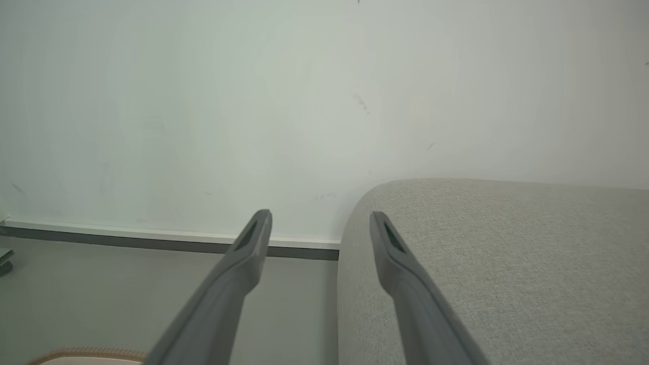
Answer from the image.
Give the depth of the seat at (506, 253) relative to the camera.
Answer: 23.6cm.
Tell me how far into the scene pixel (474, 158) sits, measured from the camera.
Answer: 51.6cm.
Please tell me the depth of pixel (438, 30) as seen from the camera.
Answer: 40.4cm.
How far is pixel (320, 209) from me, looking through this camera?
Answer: 59.5cm.
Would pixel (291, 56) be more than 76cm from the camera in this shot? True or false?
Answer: False.
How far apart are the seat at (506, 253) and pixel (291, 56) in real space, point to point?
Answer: 41.9cm.
